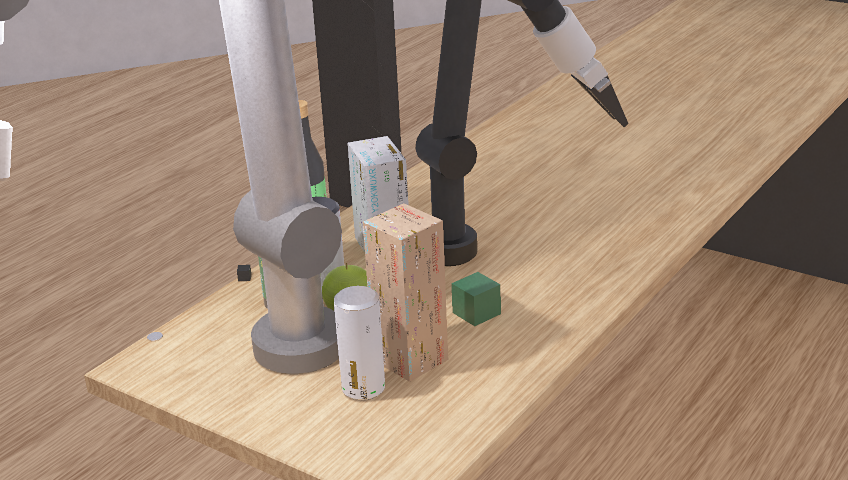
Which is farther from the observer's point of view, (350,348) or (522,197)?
(522,197)

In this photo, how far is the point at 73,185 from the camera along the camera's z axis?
373.6 cm

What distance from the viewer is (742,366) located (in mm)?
2707

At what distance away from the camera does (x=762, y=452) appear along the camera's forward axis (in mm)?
2434

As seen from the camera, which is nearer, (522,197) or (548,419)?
(522,197)

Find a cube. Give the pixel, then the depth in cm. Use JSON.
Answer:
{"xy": [476, 298], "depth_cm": 154.7}

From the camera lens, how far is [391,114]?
3324 millimetres

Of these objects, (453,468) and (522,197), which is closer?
(453,468)

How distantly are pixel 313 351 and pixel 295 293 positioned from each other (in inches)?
3.04

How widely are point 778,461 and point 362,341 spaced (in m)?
1.335

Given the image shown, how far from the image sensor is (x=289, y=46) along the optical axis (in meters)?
1.331

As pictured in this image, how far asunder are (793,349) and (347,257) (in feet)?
4.669

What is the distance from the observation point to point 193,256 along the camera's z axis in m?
3.286

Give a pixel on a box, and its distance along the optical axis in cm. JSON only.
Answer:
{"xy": [375, 180], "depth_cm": 166.5}

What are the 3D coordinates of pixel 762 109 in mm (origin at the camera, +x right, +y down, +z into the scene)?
(622, -240, 2178)

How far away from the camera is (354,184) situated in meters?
1.733

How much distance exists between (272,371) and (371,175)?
12.91 inches

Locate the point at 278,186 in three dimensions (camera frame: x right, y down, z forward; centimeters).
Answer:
(-17.0, -6.2, 138.2)

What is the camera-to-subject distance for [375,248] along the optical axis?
140.9 centimetres
